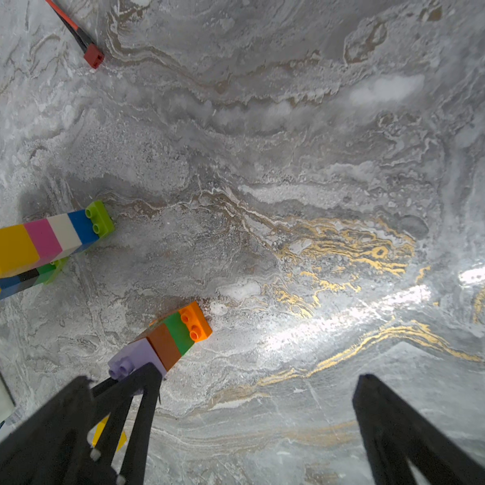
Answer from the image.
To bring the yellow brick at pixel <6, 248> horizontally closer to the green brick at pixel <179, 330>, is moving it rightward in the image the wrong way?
no
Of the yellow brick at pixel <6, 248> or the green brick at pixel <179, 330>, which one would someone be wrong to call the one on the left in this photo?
the green brick
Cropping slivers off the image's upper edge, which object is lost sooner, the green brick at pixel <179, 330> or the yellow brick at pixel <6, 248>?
the yellow brick
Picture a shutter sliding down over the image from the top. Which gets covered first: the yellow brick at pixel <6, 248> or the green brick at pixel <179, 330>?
the yellow brick
